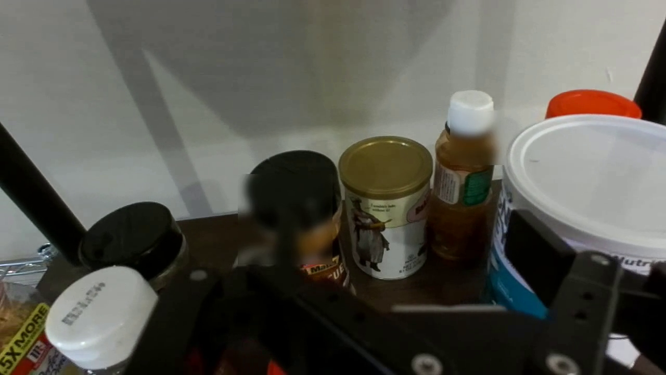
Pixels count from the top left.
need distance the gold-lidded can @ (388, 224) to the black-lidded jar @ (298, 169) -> 88 millimetres
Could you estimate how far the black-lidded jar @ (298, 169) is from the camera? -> 231 millimetres
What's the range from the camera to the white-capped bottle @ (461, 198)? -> 288 millimetres
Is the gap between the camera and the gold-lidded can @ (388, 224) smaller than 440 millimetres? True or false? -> true
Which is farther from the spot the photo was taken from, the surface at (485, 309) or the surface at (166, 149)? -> the surface at (166, 149)
